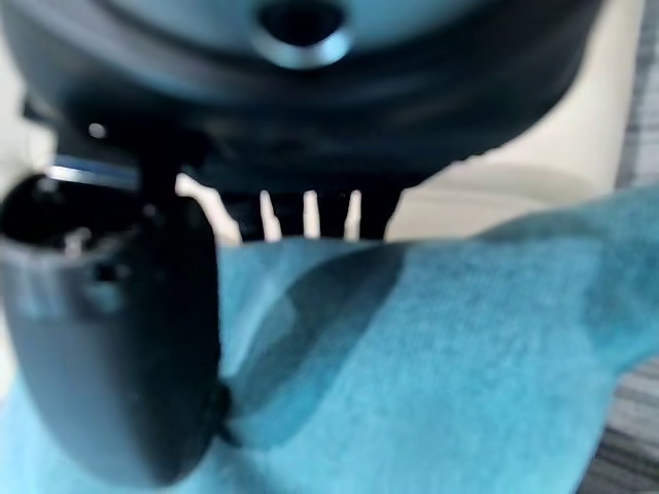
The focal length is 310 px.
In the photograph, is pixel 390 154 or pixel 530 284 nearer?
pixel 390 154

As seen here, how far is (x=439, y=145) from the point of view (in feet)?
0.215

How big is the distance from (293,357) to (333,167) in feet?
0.212

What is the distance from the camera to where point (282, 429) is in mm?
101

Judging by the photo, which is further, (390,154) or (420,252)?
(420,252)

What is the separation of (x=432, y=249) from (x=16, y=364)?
0.112 metres

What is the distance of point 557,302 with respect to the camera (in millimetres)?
89

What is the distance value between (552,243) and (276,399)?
100 millimetres

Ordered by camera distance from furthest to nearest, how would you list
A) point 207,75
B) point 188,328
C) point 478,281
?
1. point 478,281
2. point 188,328
3. point 207,75

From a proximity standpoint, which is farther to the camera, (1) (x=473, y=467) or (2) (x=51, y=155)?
(1) (x=473, y=467)

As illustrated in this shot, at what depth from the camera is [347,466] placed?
0.096m

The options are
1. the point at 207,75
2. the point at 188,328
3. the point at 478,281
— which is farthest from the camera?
the point at 478,281

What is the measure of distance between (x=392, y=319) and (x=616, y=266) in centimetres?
6.4

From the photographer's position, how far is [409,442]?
9.0cm

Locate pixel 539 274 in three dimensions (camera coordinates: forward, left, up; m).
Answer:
(0.093, -0.063, -0.005)

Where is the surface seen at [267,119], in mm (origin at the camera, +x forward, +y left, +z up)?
(58, 12, 26)

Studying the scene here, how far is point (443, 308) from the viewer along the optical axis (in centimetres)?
9.5

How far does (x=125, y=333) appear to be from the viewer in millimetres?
65

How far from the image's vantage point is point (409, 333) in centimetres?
9.5

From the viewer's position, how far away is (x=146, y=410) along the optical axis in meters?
0.075

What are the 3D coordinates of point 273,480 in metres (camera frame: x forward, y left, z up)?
(0.102, 0.018, -0.073)

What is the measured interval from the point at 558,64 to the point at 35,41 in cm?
8.4

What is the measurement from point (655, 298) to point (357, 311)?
0.079m
